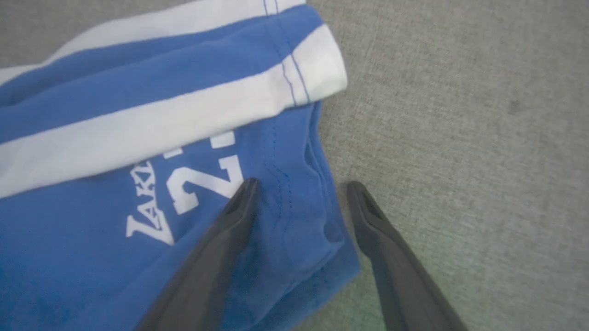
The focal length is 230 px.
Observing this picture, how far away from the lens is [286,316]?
0.09 meters

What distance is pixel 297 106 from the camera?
8.1cm

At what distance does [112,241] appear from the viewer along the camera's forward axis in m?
0.09

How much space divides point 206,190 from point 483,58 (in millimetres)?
136

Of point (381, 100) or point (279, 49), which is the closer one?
point (279, 49)

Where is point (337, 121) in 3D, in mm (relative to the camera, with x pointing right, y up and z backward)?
(19, 19, -99)

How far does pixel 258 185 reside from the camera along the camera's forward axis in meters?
0.09

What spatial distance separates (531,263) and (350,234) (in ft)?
0.24

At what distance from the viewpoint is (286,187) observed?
86 millimetres

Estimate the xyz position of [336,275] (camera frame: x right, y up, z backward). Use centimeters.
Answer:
(1.6, -4.3, -8.8)

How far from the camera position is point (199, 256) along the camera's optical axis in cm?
6.7

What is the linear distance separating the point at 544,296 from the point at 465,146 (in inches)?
2.62

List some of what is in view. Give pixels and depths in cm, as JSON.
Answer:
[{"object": "blue cloth", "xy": [92, 230], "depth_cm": 8.9}]

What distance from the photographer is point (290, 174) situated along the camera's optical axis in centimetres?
8.6

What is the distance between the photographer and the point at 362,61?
0.338ft

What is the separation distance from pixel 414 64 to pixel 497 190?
64 millimetres
